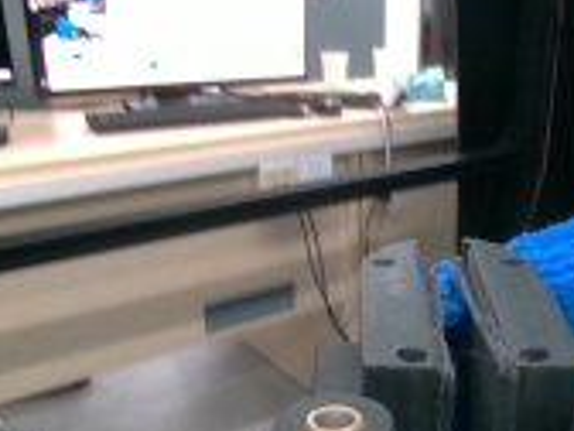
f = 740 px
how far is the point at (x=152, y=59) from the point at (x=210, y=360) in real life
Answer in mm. 870mm
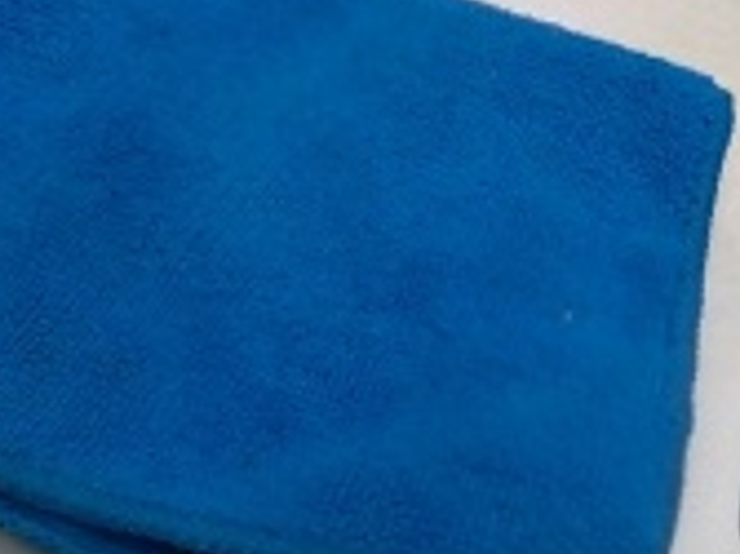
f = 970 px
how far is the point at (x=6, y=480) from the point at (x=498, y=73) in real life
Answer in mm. 132mm
